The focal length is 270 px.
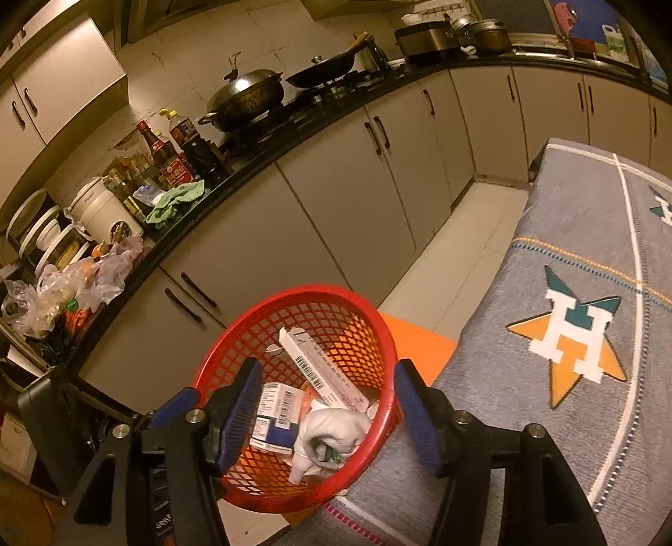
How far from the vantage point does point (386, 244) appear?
1052 millimetres

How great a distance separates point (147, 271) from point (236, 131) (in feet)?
2.091

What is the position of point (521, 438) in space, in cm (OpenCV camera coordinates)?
(6.3, 5.3, 6.1)

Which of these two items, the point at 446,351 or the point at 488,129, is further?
the point at 488,129

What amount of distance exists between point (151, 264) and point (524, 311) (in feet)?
2.178

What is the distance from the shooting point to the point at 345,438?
0.550 feet

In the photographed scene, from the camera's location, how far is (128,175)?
62.7cm

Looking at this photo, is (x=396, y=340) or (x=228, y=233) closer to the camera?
(x=396, y=340)

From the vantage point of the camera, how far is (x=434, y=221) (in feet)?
4.116

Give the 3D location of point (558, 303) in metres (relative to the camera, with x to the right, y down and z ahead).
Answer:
(0.162, 0.019, 0.145)

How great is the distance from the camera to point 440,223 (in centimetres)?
130.8

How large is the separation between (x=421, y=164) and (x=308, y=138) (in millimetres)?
590

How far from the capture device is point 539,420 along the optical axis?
0.104 meters

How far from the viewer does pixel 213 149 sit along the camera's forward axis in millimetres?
749

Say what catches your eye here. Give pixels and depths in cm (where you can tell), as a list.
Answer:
- star-and-H emblem (569, 336)
- orange stool (420, 345): 36.2 cm
- grey cloth (573, 235)

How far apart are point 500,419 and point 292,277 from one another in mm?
721

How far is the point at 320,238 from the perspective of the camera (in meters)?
0.828

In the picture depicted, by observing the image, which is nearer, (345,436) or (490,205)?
(345,436)
